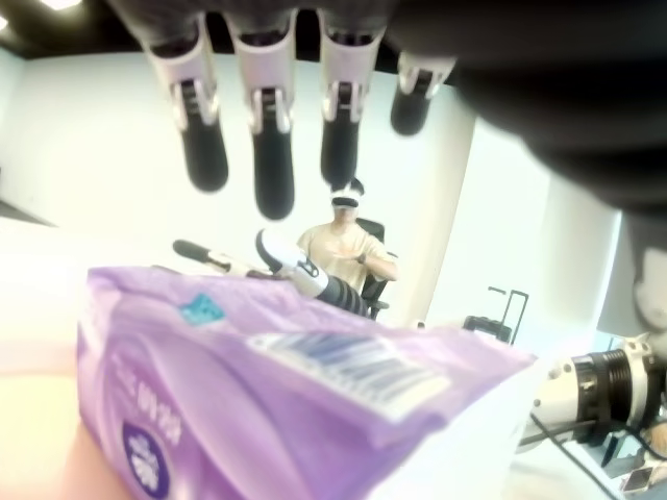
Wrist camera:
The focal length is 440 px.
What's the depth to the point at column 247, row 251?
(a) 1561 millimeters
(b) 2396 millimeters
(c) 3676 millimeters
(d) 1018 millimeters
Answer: (c) 3676 millimeters
